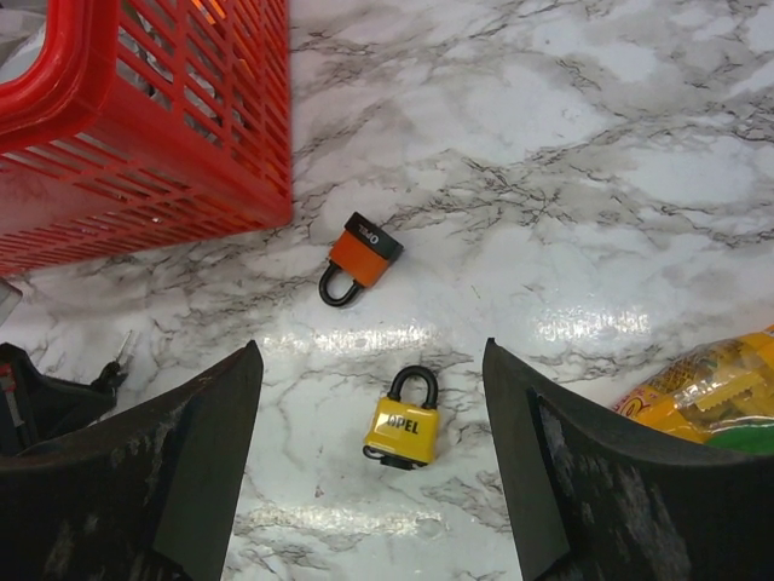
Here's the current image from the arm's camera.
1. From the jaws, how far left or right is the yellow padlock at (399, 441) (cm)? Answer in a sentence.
Measured left/right from the fingertips, the yellow padlock at (399, 441) sits 1.3 centimeters to the right.
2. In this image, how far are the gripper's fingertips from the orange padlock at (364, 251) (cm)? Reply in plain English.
Distance from the fingertips to the orange padlock at (364, 251): 21.7 centimeters.
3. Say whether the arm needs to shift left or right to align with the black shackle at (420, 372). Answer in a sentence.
From the hand's current position, the black shackle at (420, 372) is to the right.
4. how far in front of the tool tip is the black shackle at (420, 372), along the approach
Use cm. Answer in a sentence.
The fingertips would draw even with the black shackle at (420, 372) after a forward move of 9.4 centimeters.
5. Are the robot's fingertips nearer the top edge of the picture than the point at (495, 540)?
Yes.
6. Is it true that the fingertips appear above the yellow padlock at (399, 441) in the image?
Yes.
